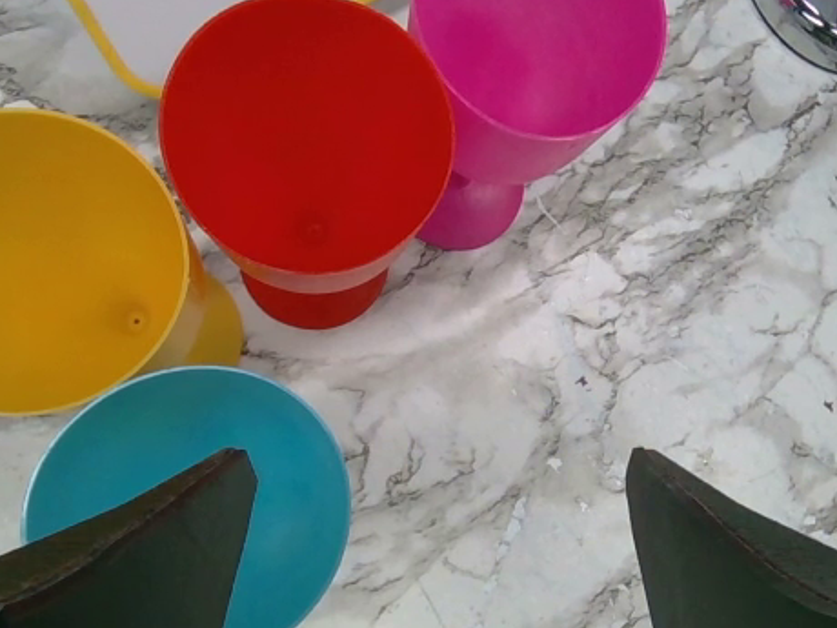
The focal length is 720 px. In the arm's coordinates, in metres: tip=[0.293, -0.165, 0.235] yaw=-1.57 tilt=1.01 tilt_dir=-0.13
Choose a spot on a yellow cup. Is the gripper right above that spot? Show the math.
Yellow cup: at (48, 279)
Spot straight below the gripper: (369, 462)
Gap right in the picture ≈ -0.120 m
Gap up in the picture ≈ 0.063 m
Picture right, in the arm's axes = (cos(yaw), sin(yaw)) = (cos(-1.57), sin(-1.57)) = (0.001, -1.000)
Picture up, in the arm's axes = (-sin(yaw), cos(yaw)) = (1.000, 0.001)
Move = gap right × picture right + gap up × picture up = -0.120 × (0.001, -1.000) + 0.063 × (1.000, 0.001) = (0.063, 0.120) m
Goal = tip + move = (0.293, -0.165) + (0.063, 0.120) = (0.356, -0.045) m
Distance to move = √(0.063² + 0.120²) = 0.136 m
Lined up (within 0.02 m)? 0.136 ≥ 0.02, so no
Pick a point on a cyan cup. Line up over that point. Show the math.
Cyan cup: at (151, 428)
Spot straight below the gripper: (369, 462)
Gap right in the picture ≈ -0.075 m
Gap up in the picture ≈ 0.010 m
Picture right, in the arm's axes = (cos(yaw), sin(yaw)) = (cos(-1.57), sin(-1.57)) = (0.001, -1.000)
Picture up, in the arm's axes = (-sin(yaw), cos(yaw)) = (1.000, 0.001)
Move = gap right × picture right + gap up × picture up = -0.075 × (0.001, -1.000) + 0.010 × (1.000, 0.001) = (0.010, 0.075) m
Goal = tip + move = (0.293, -0.165) + (0.010, 0.075) = (0.303, -0.090) m
Distance to move = √(0.010² + 0.075²) = 0.076 m
Lined up already (within 0.02 m)? 0.076 ≥ 0.02, so no
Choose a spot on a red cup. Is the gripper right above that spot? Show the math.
Red cup: at (306, 121)
Spot straight below the gripper: (369, 462)
Gap right in the picture ≈ -0.032 m
Gap up in the picture ≈ 0.121 m
Picture right, in the arm's axes = (cos(yaw), sin(yaw)) = (cos(-1.57), sin(-1.57)) = (0.001, -1.000)
Picture up, in the arm's axes = (-sin(yaw), cos(yaw)) = (1.000, 0.001)
Move = gap right × picture right + gap up × picture up = -0.032 × (0.001, -1.000) + 0.121 × (1.000, 0.001) = (0.121, 0.032) m
Goal = tip + move = (0.293, -0.165) + (0.121, 0.032) = (0.414, -0.133) m
Distance to move = √(0.121² + 0.032²) = 0.125 m
Lined up (within 0.02 m)? 0.125 ≥ 0.02, so no
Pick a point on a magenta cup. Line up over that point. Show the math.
Magenta cup: at (541, 24)
Spot straight below the gripper: (369, 462)
Gap right in the picture ≈ 0.055 m
Gap up in the picture ≈ 0.170 m
Picture right, in the arm's axes = (cos(yaw), sin(yaw)) = (cos(-1.57), sin(-1.57)) = (0.001, -1.000)
Picture up, in the arm's axes = (-sin(yaw), cos(yaw)) = (1.000, 0.001)
Move = gap right × picture right + gap up × picture up = 0.055 × (0.001, -1.000) + 0.170 × (1.000, 0.001) = (0.170, -0.055) m
Goal = tip + move = (0.293, -0.165) + (0.170, -0.055) = (0.463, -0.220) m
Distance to move = √(0.170² + (-0.055)²) = 0.179 m
Lined up already (within 0.02 m)? 0.179 ≥ 0.02, so no
